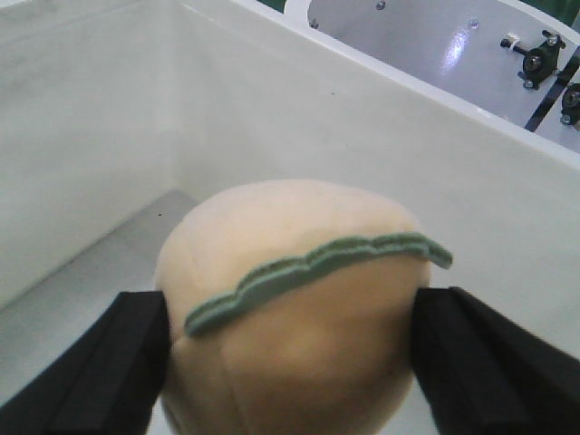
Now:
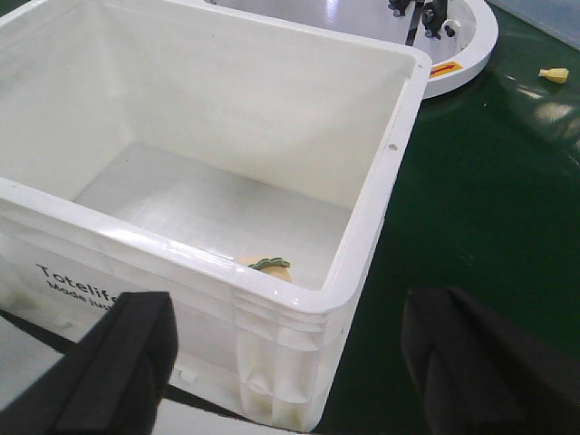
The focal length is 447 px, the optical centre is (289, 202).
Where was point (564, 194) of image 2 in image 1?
out of view
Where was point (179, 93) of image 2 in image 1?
[255, 154]
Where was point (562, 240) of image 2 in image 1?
out of view
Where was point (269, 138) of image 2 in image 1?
hidden
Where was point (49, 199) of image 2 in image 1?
out of view
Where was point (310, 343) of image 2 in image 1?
out of view
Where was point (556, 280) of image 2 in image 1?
out of view
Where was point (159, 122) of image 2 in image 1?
[216, 179]
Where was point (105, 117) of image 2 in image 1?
[144, 155]
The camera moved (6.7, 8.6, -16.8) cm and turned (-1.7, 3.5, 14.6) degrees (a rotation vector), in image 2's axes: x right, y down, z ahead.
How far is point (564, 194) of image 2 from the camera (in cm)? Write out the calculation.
In image 1: out of view, so can't triangulate
Estimated depth ≈ 54.6 cm
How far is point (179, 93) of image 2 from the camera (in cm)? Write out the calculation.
In image 1: (255, 154)
Lens distortion: small
With the camera's turn undone = (255, 154) rotated by (1.7, -3.5, -14.6) degrees = (215, 154)
Parallax in y = 154 − 93 = 61 px
Pixels from centre = 154 − 202 = -48 px
Depth = (focal length × move down − pixels from centre × move ahead) ÷ parallax = (447 × 8.6 − (-48) × (-16.8)) ÷ 61 = (3844.2 − 806.4) ÷ 61 = 3037.8 ÷ 61 = 49.8 cm
